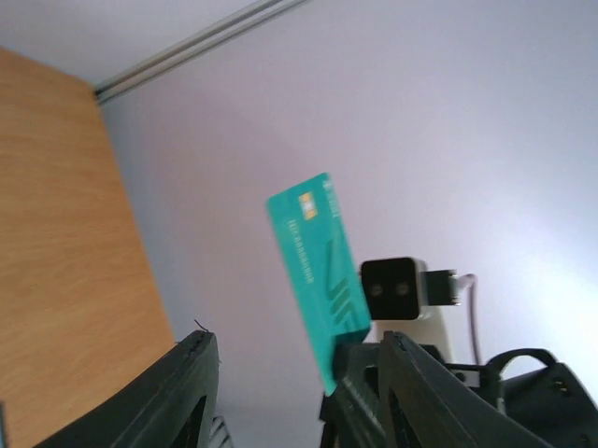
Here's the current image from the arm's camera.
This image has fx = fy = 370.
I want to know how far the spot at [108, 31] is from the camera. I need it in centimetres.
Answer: around 61.7 centimetres
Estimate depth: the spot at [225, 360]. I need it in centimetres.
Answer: around 74.8 centimetres
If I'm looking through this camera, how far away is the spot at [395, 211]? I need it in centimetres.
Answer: around 66.0 centimetres
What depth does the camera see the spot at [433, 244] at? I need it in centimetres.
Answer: around 64.9 centimetres
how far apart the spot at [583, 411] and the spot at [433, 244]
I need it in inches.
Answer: around 17.5 inches
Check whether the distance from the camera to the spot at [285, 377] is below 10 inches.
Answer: no
